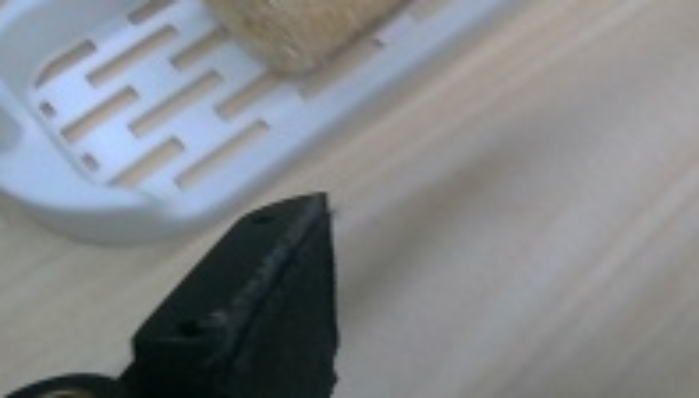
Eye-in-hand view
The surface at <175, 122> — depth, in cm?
Approx. 17.7 centimetres.
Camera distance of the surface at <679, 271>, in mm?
Approx. 143 millimetres.
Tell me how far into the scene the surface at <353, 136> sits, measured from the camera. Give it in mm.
Approx. 170 millimetres.
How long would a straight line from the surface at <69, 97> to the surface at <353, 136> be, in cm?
Approx. 6.4 centimetres.
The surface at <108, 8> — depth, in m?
Approx. 0.192 metres.
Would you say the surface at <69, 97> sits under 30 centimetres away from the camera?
Yes.
